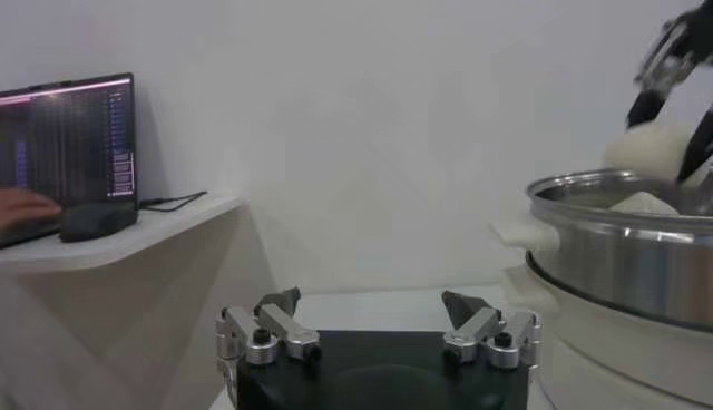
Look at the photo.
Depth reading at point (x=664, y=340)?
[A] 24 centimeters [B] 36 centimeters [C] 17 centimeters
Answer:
A
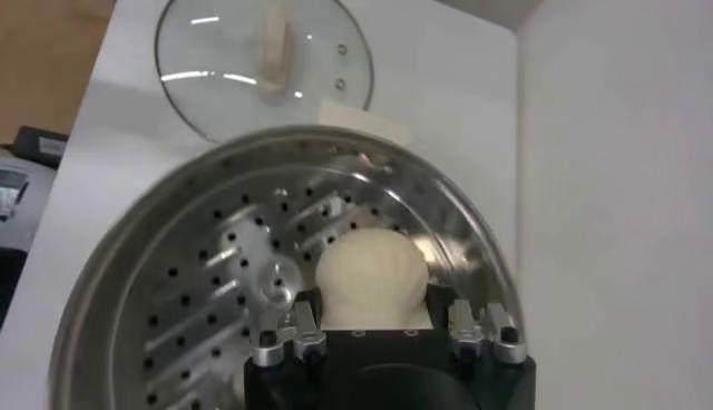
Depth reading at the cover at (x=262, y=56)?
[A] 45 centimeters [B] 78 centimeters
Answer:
A
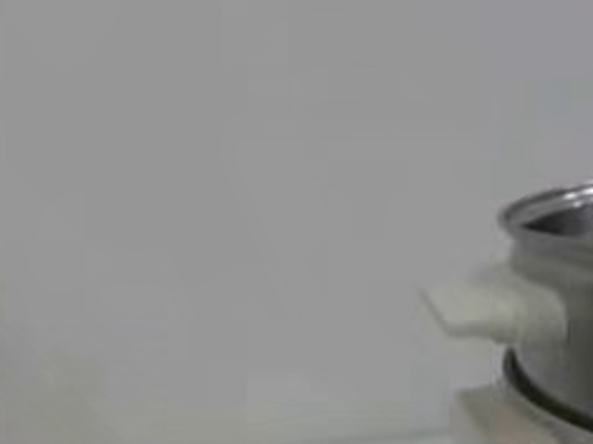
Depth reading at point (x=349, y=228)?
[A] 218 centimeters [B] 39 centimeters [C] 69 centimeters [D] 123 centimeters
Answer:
C
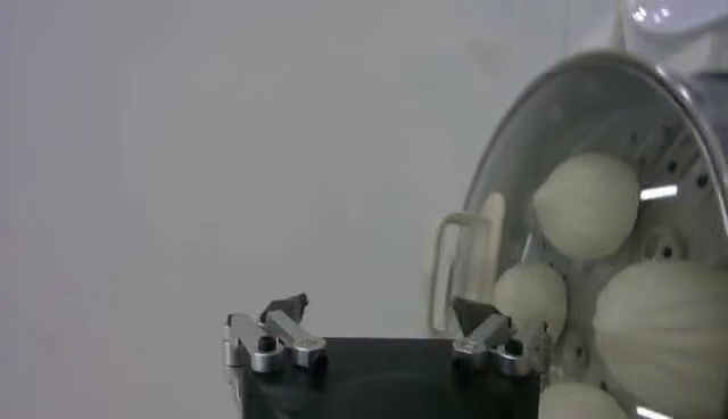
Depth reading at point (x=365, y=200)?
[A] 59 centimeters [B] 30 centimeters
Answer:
A
